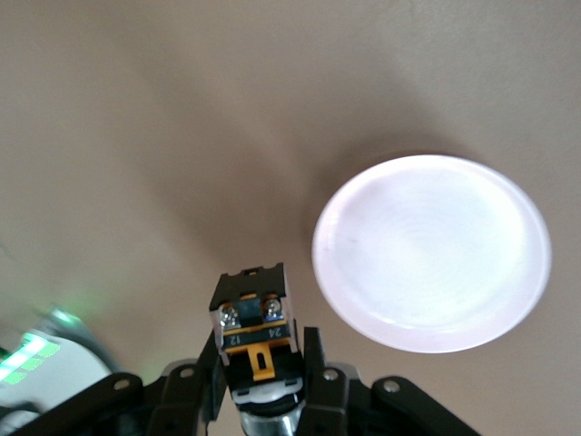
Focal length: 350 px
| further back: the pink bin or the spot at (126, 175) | Pink bin not visible |
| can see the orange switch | Y |
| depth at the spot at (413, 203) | 29.4 cm |
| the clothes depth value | No clothes in this image |
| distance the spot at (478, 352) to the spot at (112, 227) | 41.4 cm |
